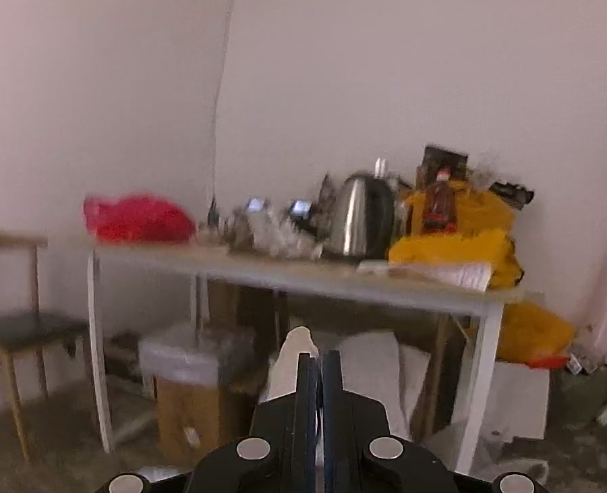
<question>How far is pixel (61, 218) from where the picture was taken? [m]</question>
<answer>1.55</answer>
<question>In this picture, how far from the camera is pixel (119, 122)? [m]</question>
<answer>1.80</answer>
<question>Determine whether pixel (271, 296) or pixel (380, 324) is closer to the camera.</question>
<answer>pixel (380, 324)</answer>
